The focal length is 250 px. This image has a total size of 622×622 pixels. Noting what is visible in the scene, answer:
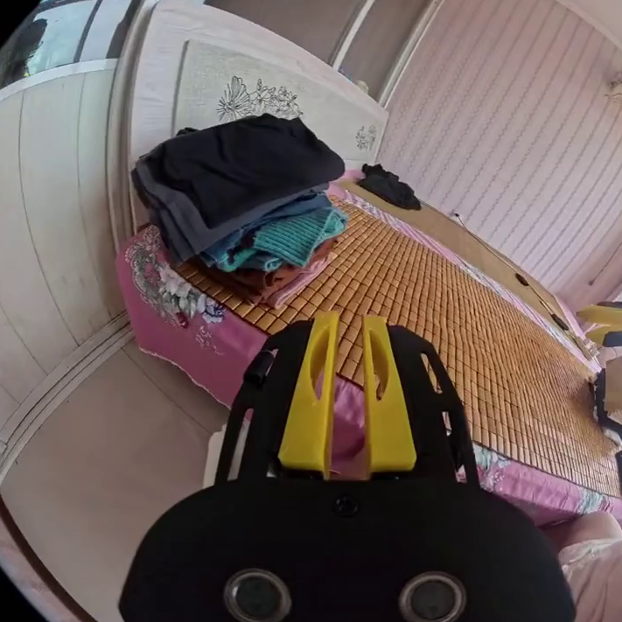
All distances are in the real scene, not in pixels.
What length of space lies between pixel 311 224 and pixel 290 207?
5.6 centimetres

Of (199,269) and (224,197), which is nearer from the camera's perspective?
(224,197)

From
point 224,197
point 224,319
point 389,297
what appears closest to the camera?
point 224,197

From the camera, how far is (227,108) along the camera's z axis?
0.642m

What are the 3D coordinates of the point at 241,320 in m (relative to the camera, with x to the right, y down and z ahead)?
(-0.151, 0.020, 0.530)

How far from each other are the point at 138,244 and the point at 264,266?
0.424m

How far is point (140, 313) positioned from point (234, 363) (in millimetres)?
399

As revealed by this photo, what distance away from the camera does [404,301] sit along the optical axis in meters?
0.749

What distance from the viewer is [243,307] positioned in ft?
1.800

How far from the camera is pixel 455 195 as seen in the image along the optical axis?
2.012 m

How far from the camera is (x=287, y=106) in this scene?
85.7cm

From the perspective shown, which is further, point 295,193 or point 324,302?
point 324,302

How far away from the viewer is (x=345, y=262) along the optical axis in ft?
2.679

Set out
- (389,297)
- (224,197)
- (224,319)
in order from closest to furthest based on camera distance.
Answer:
(224,197) < (224,319) < (389,297)

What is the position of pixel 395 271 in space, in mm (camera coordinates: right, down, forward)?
(318, -150, 883)

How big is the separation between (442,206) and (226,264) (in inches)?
95.93

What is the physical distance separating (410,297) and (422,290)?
11.2 cm

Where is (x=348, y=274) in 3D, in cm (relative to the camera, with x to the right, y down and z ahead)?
(11.7, -11.7, 76.6)

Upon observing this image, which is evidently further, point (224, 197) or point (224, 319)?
point (224, 319)

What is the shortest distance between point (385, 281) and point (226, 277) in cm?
51.8

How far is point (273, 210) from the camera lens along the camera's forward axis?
45.8 centimetres

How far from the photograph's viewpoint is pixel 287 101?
839 mm

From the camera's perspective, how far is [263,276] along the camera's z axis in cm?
46.9
